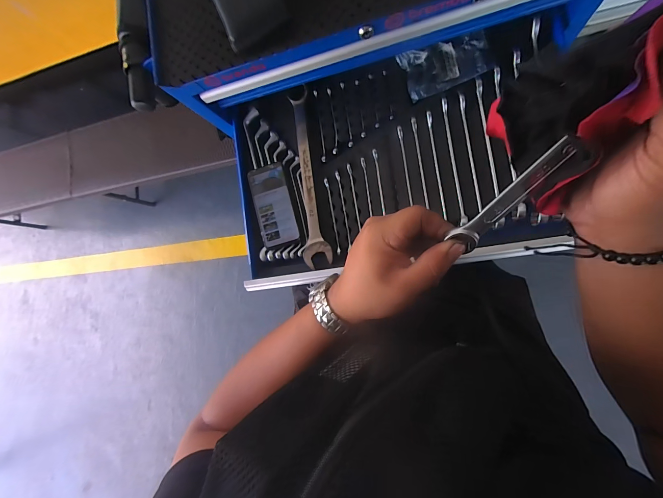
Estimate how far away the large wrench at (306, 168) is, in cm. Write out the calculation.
Opposite edges: (288, 96), (315, 269)
Physical size across the line of sight ≈ 33.8 cm
Apparent size = sqrt((315 - 288)^2 + (269 - 96)^2) = 175 px
Focal length ≈ 290 px
Distance from the camera = focal length * physical size / apparent size = 290 * 33.8 / 175 = 56.0 cm
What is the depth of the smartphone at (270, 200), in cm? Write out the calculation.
Opposite edges: (264, 166), (283, 245)
Physical size across the line of sight ≈ 16.0 cm
Apparent size = sqrt((283 - 264)^2 + (245 - 166)^2) = 81 px
Distance from the camera = focal length * physical size / apparent size = 290 * 16.0 / 81 = 57.3 cm
